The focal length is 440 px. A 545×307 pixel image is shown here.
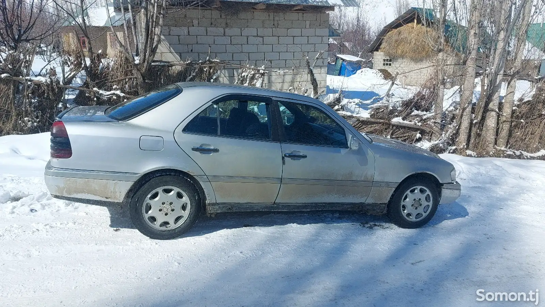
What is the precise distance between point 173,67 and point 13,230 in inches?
236

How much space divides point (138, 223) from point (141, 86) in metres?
5.73

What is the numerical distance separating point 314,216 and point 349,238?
0.73 m

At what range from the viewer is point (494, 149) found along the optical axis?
33.7 ft

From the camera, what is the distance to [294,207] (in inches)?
192

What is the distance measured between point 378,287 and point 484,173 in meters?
4.87

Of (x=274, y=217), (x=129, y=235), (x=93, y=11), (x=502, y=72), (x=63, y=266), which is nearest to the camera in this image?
(x=63, y=266)

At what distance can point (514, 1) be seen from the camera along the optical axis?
31.4 feet

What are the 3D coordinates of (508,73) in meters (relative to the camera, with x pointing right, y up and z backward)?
(5.27, 1.78, -9.91)

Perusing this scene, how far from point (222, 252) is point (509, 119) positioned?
8527 millimetres

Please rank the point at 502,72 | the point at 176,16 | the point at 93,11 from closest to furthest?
1. the point at 502,72
2. the point at 176,16
3. the point at 93,11

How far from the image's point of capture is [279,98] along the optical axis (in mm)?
4852

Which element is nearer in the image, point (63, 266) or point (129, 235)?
point (63, 266)

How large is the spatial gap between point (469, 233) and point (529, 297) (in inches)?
60.3

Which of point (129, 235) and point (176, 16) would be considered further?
point (176, 16)

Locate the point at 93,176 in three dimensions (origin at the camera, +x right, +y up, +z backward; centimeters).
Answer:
(-168, -22, -416)

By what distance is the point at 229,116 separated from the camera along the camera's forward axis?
464 cm

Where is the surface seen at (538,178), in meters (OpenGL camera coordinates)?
(4.63, -0.44, -7.71)

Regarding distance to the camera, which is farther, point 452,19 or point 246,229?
point 452,19

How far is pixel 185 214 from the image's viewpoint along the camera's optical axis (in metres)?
4.45

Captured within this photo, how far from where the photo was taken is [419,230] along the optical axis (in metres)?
5.34

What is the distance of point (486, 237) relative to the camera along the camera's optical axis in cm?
518

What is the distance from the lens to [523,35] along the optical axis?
32.7ft
